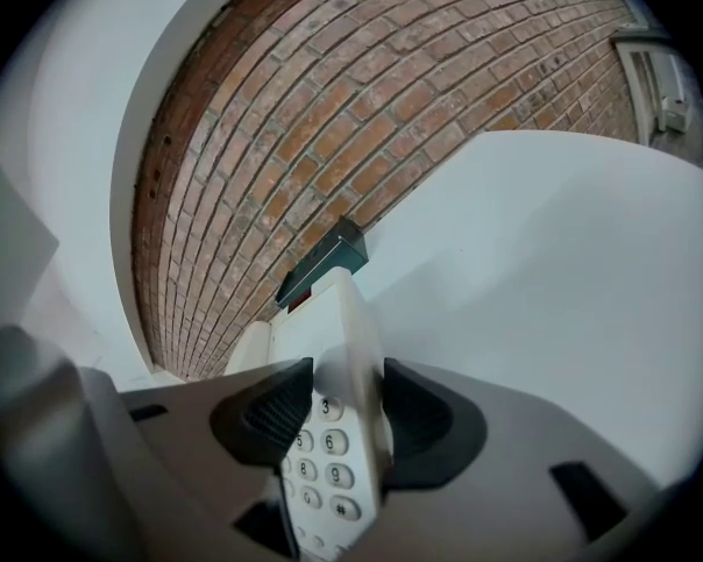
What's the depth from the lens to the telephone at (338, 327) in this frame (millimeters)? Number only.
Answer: 107
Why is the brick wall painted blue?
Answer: It isn't blue; it's reddish-brown.
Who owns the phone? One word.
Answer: Unknown
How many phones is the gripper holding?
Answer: The gripper is holding one phone.
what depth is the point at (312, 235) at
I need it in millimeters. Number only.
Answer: 464
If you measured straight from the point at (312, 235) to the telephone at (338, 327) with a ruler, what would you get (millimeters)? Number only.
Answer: 400
